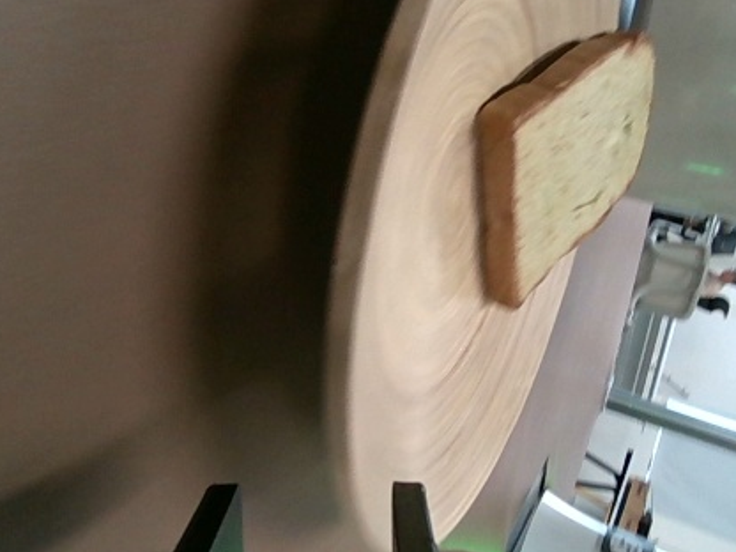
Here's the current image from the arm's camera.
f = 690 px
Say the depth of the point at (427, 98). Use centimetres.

Depth: 24.7 cm.

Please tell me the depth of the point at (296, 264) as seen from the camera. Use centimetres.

Approximately 22.8 cm.

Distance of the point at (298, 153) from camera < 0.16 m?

No

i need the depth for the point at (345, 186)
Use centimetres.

Roughly 24.5 cm from the viewpoint.

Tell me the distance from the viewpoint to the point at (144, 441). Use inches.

Roughly 7.2 in.

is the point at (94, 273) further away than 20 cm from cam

No

